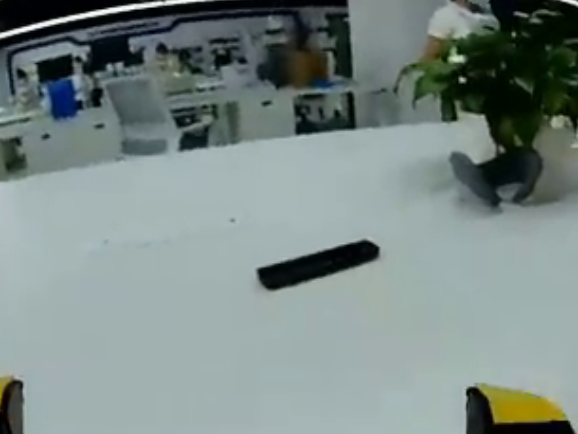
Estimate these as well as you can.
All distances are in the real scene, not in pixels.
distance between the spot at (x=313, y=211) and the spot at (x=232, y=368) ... 35.2 centimeters
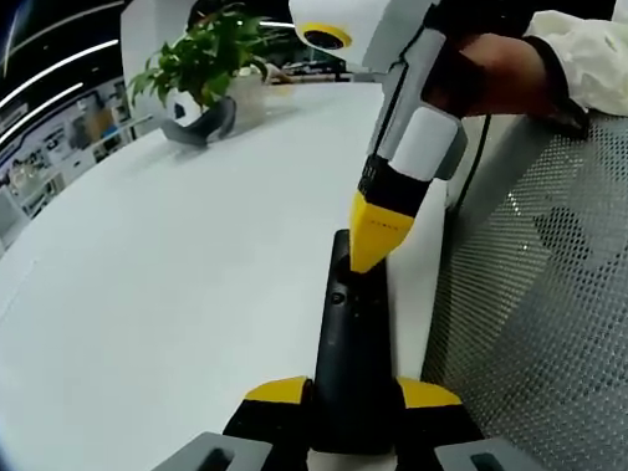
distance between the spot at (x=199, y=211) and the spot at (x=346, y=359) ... 24.0 centimeters
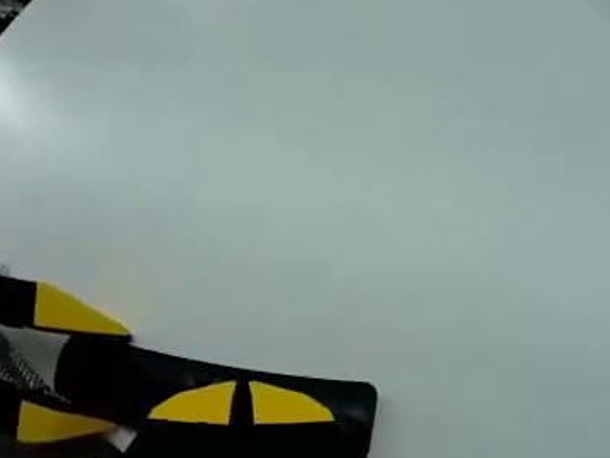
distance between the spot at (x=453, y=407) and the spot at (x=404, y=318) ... 4.3 centimeters
